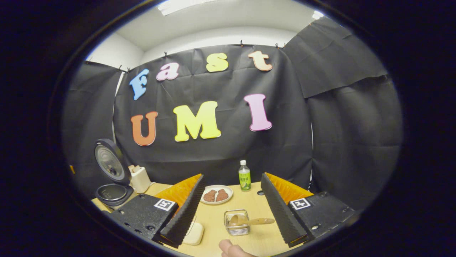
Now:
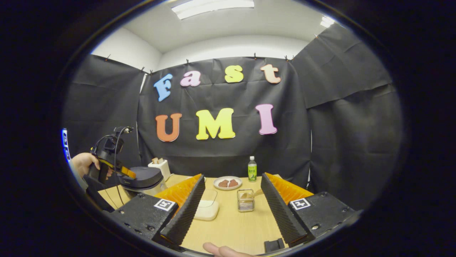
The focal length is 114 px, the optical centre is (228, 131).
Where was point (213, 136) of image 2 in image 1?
[194, 136]
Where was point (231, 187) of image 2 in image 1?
[219, 202]
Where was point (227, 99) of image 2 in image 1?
[209, 90]
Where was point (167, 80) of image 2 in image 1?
[143, 76]
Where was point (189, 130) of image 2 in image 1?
[167, 130]
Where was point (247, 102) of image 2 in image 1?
[233, 93]
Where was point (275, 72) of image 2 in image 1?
[265, 59]
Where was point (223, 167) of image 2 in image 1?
[210, 173]
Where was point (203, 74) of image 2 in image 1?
[181, 65]
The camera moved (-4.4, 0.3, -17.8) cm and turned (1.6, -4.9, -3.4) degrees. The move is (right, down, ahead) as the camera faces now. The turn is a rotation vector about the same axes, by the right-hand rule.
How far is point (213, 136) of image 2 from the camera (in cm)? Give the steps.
Match in image 1: (194, 136)
Lens distortion: small
With the camera's turn undone = (194, 136) rotated by (-1.6, 4.9, 3.4) degrees = (204, 137)
Disparity in x = 204 − 213 = -9 px, too small to triangulate
Depth by eye ≈ 96.6 cm
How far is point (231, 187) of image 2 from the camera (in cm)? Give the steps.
Match in image 1: (219, 202)
Lens distortion: too large to triangulate
Depth by eye ≈ 60.9 cm
